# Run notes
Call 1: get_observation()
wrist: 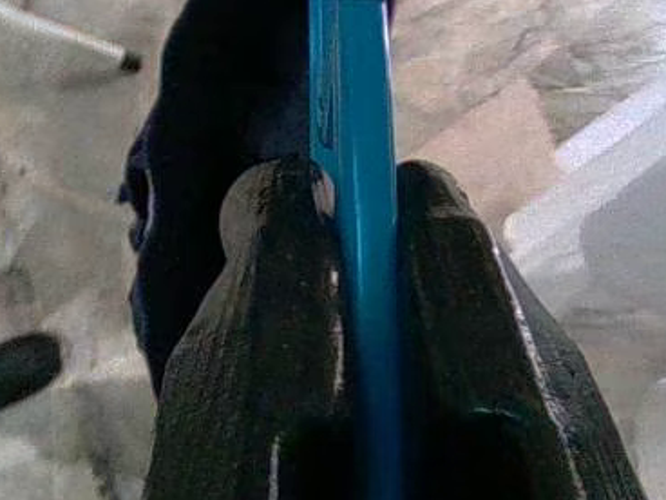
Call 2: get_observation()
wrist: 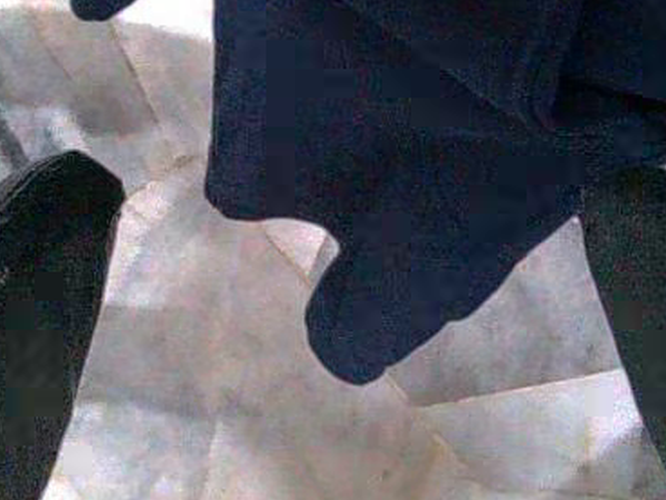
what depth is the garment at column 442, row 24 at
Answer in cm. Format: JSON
{"answer_cm": 16.7}
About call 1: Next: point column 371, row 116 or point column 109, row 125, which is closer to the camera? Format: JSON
{"answer": "point column 371, row 116"}
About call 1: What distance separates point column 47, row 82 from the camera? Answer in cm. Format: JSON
{"answer_cm": 99.4}
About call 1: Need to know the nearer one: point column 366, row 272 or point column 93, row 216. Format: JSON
{"answer": "point column 366, row 272"}
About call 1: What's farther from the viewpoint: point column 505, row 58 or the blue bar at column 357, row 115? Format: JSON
{"answer": "point column 505, row 58"}
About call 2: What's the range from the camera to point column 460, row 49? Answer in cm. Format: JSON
{"answer_cm": 16.8}
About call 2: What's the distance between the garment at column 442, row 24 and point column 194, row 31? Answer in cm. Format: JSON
{"answer_cm": 66.0}
